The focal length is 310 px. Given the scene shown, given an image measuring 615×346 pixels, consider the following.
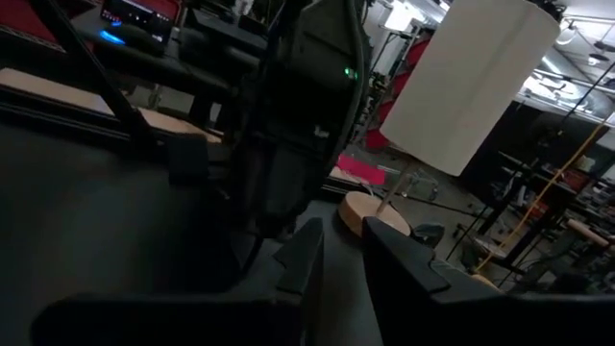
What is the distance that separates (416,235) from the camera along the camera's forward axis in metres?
0.62

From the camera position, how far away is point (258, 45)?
2.989 feet

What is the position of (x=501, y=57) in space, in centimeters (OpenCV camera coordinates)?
(25.8, -15.9, 41.9)

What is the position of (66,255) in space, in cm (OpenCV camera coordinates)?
(-21.3, 7.0, 27.1)

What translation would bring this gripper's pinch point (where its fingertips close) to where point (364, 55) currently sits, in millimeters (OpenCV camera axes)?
(29, -106, 121)

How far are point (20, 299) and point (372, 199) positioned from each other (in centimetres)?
53.3

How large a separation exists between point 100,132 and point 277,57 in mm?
356

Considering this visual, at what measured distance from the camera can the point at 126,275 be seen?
28.1 centimetres

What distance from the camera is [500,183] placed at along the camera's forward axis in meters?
3.58

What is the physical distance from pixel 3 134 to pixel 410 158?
55.8 centimetres

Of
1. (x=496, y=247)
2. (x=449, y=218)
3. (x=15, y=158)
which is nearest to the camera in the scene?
(x=15, y=158)

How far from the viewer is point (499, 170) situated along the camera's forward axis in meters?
3.61

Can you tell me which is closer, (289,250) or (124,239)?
(289,250)

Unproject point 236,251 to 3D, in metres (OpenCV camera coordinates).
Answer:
(-0.088, 0.092, 0.376)

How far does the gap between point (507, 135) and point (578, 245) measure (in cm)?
155.4

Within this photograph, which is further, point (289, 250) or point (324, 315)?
point (324, 315)

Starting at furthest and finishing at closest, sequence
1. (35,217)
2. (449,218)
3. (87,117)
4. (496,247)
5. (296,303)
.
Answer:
1. (449,218)
2. (496,247)
3. (87,117)
4. (35,217)
5. (296,303)

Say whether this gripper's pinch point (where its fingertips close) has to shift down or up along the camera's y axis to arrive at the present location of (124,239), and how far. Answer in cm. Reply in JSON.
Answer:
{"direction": "down", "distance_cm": 4.7}

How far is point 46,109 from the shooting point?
1.408 feet

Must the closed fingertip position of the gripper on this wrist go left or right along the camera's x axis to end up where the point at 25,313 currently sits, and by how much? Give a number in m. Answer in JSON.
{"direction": "left", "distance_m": 0.213}

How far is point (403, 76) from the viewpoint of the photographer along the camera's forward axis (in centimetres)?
340.5

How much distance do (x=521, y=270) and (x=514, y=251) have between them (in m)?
0.20

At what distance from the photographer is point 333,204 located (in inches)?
24.25

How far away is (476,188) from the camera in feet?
12.49

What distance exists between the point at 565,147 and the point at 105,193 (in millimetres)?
3500

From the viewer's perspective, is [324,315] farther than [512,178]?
No

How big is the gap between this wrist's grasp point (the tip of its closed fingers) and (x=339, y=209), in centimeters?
48.5
